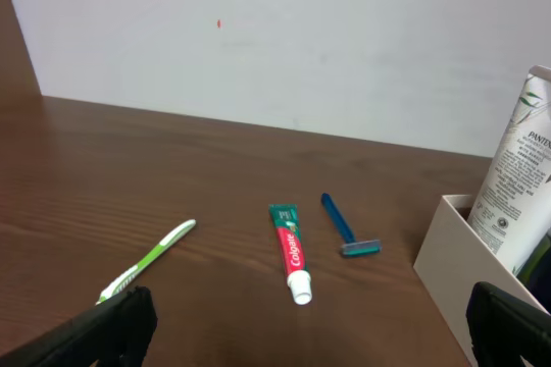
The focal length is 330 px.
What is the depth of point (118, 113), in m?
0.607
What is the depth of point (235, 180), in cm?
45.7
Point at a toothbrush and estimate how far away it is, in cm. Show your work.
Location: (122, 281)
Edge pixels: (96, 304), (193, 220)
Apparent size = sqrt((193 - 96)^2 + (304 - 220)^2) = 128 px
Real size: about 11.8 cm
Distance = focal length * real size / apparent size = 330 * 11.8 / 128 = 30.4 cm
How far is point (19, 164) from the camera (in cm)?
43.6
